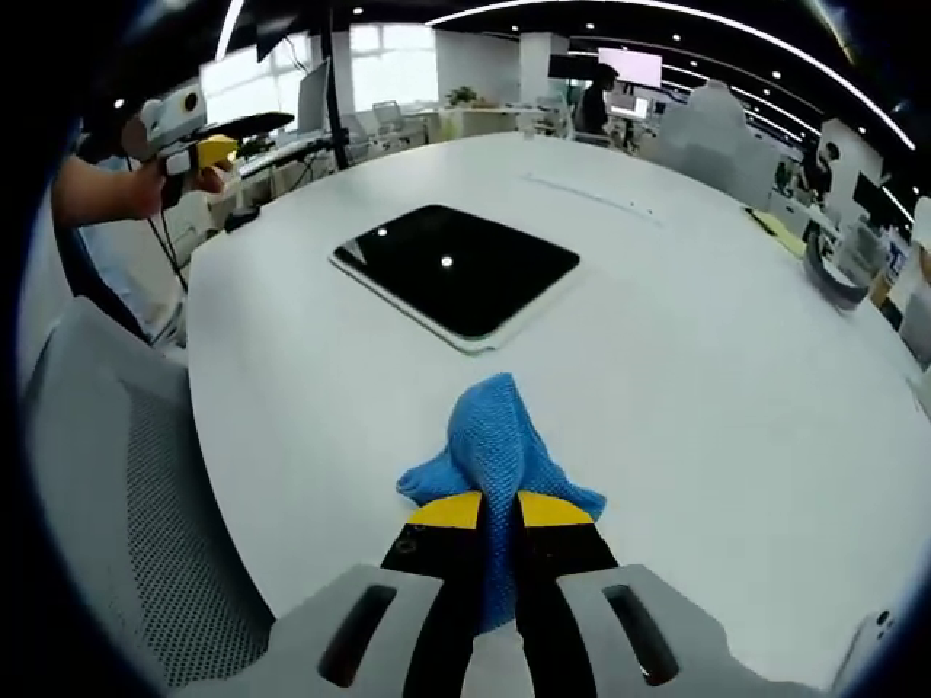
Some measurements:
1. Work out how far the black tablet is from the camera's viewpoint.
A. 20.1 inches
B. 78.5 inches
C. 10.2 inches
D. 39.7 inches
C. 10.2 inches
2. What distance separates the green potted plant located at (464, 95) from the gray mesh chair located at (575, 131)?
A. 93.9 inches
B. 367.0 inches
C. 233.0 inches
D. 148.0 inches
A. 93.9 inches
